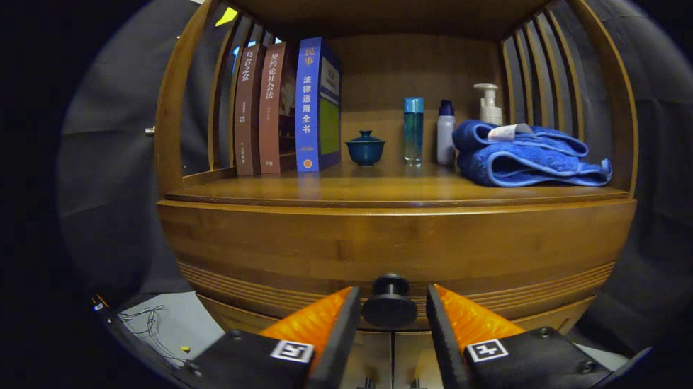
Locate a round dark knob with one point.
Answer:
[390,301]

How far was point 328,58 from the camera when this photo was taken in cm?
36.5

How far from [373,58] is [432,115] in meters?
0.21

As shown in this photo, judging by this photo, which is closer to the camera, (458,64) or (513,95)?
(513,95)

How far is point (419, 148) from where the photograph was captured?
15.45 inches

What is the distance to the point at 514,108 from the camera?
1.173ft

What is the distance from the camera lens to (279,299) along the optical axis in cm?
19.1

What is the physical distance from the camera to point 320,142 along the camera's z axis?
37.7cm

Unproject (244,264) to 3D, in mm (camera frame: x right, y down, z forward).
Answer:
(-99, 74, 193)

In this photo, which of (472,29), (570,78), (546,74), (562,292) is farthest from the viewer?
(472,29)

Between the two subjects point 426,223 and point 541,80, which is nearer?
point 426,223

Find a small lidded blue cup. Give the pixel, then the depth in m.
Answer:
(365, 148), 0.388 m

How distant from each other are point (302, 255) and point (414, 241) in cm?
8.7

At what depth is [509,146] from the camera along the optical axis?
0.576 feet

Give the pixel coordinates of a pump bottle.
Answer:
(488, 102)

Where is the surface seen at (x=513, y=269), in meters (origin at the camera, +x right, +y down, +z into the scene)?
(0.129, 0.072, 0.141)

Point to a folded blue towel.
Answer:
[527, 154]

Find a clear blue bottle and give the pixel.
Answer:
(413, 129)

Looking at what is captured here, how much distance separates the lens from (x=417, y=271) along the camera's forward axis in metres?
0.16

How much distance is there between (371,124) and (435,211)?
1.273 feet

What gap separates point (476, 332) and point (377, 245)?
97 mm

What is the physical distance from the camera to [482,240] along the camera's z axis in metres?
0.14

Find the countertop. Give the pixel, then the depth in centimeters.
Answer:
(375,189), 20.9 centimeters
